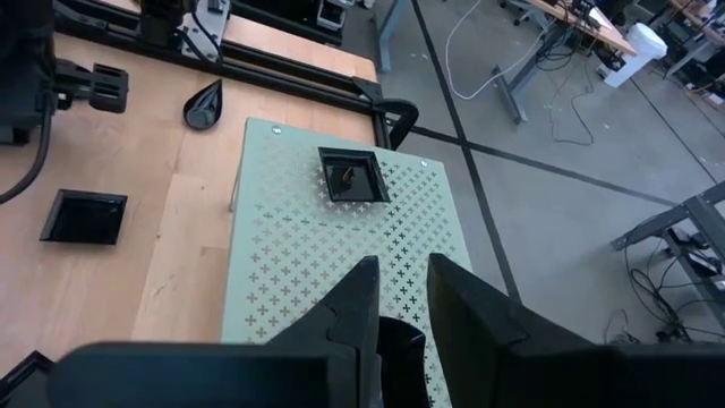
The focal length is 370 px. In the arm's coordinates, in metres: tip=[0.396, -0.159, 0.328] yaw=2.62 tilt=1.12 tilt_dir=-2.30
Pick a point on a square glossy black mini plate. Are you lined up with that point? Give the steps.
Square glossy black mini plate: pixel (351, 168)
Where the gripper would land if it went straight down: below the image
Gap right in the image ≈ 0.040 m
Gap up in the image ≈ 0.210 m
Image right, in the arm's axes = (cos(yaw), sin(yaw)) = (cos(2.62), sin(2.62)) = (-0.867, 0.498)
Image up, in the arm's axes = (-sin(yaw), cos(yaw)) = (-0.498, -0.867)
Move = gap right × image right + gap up × image up = 0.040 × (-0.867, 0.498) + 0.210 × (-0.498, -0.867) = (-0.139, -0.162) m
Goal = tip + move = (0.396, -0.159) + (-0.139, -0.162) = (0.257, -0.321) m
Distance to move = √((-0.139)² + (-0.162)²) = 0.213 m
Lined up (within 0.02 m)? 0.213 ≥ 0.02, so no
